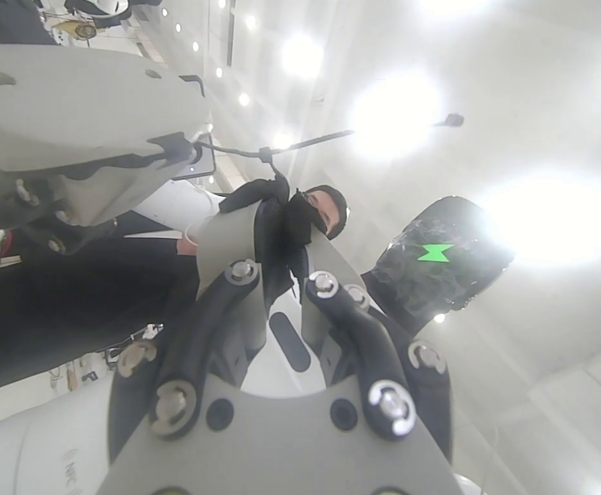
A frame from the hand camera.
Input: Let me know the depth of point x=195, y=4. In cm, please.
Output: 502.6
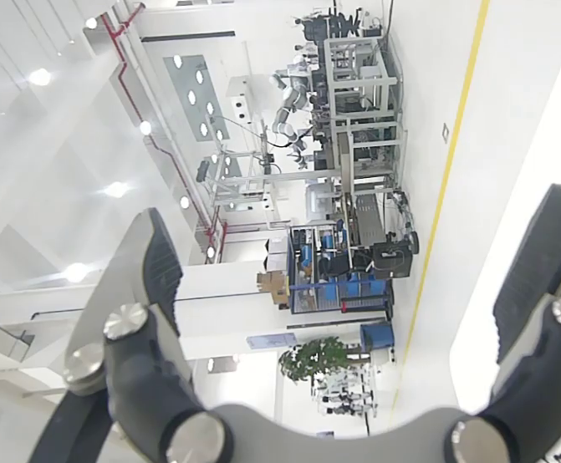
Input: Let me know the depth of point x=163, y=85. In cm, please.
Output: 680.8
